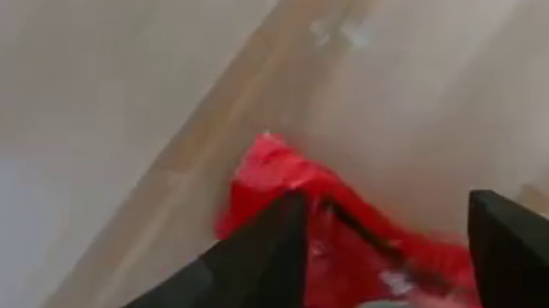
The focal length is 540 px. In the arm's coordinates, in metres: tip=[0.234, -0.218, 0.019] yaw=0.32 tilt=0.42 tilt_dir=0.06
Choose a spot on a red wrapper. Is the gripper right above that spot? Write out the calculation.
Red wrapper: pixel (361, 272)
Where the gripper would land: (344, 159)
Offset right in the image ≈ -0.003 m
Offset up in the image ≈ -0.021 m
Image right, in the arm's axes = (cos(yaw), sin(yaw)) = (cos(0.32), sin(0.32)) = (0.949, 0.315)
Image up, in the arm's axes = (-sin(yaw), cos(yaw)) = (-0.315, 0.949)
Move = offset right * image right + offset up * image up = -0.003 * (0.949, 0.315) + (-0.021) * (-0.315, 0.949) = (0.004, -0.021) m
Goal = tip + move = (0.234, -0.218) + (0.004, -0.021) = (0.238, -0.239) m
Distance to move = sqrt(0.004^2 + (-0.021)^2) = 0.021 m
Lined up (within 0.02 m)? 0.021 >= 0.02, so no
